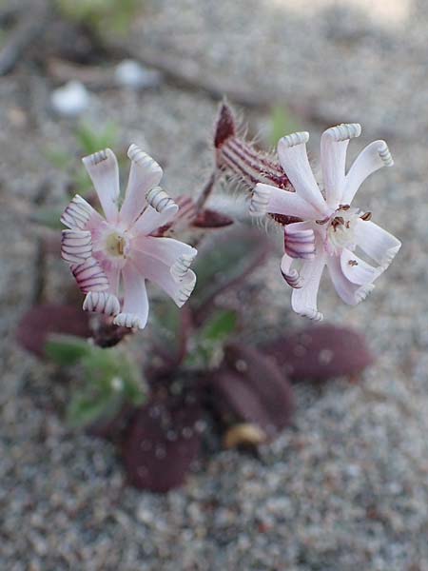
What is the true length of the white flower @ 328,219, not its size in pixels?
=> 1.5 centimeters
Find the distance between the dark purple leaf @ 321,352 and the camera.
=> 14.3 centimeters
What does the purple-streaked calyx @ 247,160 measure across?
=> 0.3 centimeters
What would you say the width of the dark purple leaf @ 321,352 is?
=> 0.6 centimeters
